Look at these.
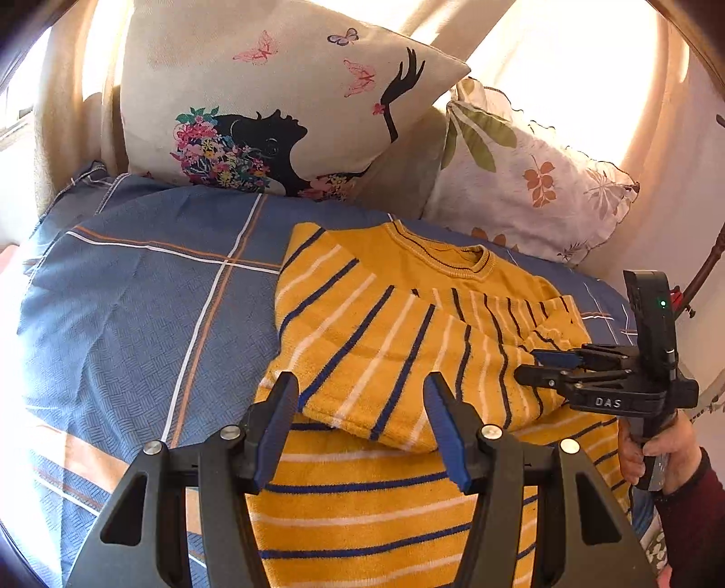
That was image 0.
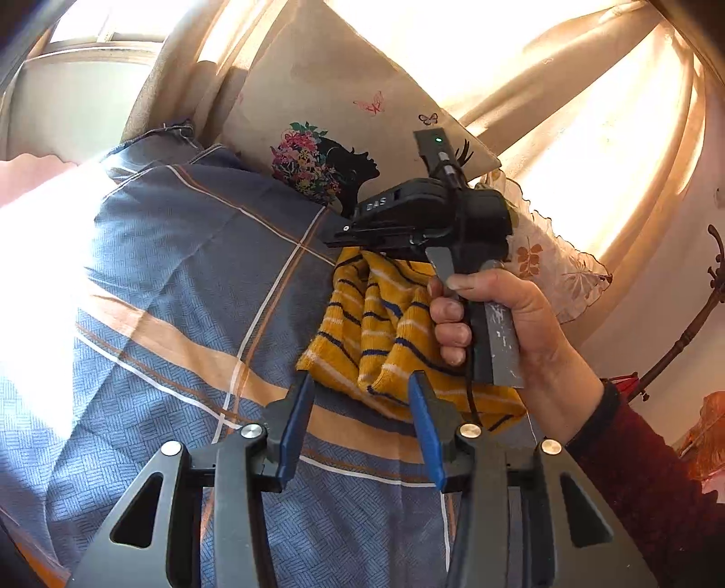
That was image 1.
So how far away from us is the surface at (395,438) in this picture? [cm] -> 20.7cm
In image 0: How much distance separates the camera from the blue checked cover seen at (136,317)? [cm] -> 16.8cm
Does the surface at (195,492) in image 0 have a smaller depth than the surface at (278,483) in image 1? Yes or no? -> no
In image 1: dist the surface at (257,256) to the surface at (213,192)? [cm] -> 11.8cm
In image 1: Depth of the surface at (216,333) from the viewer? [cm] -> 18.5cm
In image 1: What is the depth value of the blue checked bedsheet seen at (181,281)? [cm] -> 19.7cm
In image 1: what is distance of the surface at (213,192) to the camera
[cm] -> 29.0cm
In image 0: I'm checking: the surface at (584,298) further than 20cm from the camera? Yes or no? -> yes
